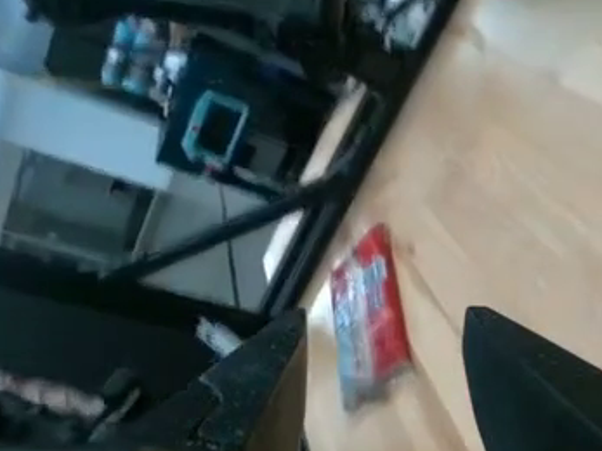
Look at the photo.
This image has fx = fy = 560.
The spot at <63, 92> appears at a camera distance of 4592 mm.
The spot at <521, 314> appears at a camera distance of 365 mm.
The spot at <215, 52> appears at a camera distance of 2478 mm.
The spot at <320, 379> appears at a camera distance of 596 mm.
The spot at <342, 169> appears at a camera distance of 634 mm.
The spot at <313, 420> appears at a camera distance of 585 mm.
